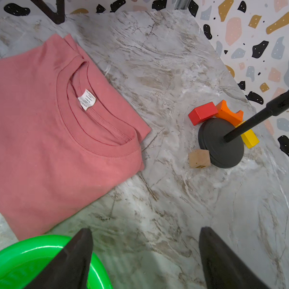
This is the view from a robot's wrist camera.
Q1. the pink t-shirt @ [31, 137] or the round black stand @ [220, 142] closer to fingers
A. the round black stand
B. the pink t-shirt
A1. B

